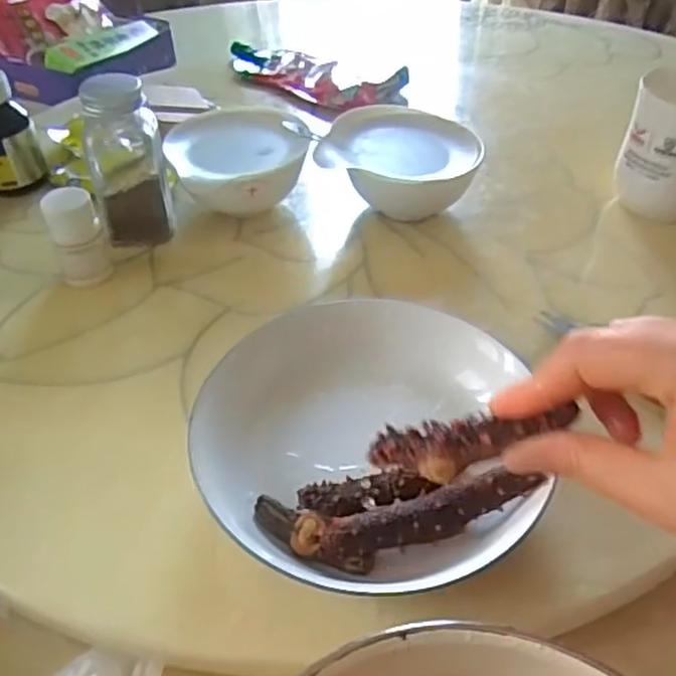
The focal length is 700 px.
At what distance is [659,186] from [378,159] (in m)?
0.208

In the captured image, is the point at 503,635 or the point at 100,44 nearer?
the point at 503,635

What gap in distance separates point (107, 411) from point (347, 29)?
136.3 centimetres

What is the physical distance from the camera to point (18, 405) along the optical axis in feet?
1.372

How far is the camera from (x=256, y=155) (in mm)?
525

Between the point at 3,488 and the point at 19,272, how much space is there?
19.7 cm

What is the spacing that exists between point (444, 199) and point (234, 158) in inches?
6.29

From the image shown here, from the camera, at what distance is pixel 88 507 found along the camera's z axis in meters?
0.367

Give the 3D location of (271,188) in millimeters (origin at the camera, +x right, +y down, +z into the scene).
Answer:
(-50, -111, 521)

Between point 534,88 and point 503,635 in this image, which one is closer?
point 503,635

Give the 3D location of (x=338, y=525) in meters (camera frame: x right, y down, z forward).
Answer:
(0.000, 0.086, 0.321)

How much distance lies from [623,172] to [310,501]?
0.369 meters

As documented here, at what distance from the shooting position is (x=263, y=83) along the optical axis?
0.720 m

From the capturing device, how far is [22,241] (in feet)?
1.703

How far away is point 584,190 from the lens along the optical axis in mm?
578

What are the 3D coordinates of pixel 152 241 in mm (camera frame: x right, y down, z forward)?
(-141, -73, 531)

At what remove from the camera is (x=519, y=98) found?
2.310 feet

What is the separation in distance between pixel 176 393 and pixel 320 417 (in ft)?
0.317

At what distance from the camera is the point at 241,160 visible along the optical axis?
0.520 metres

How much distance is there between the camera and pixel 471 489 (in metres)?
0.335

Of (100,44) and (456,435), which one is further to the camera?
(100,44)

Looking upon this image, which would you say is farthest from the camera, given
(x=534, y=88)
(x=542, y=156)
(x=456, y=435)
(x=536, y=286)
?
(x=534, y=88)

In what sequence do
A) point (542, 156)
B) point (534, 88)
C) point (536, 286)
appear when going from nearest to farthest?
point (536, 286), point (542, 156), point (534, 88)
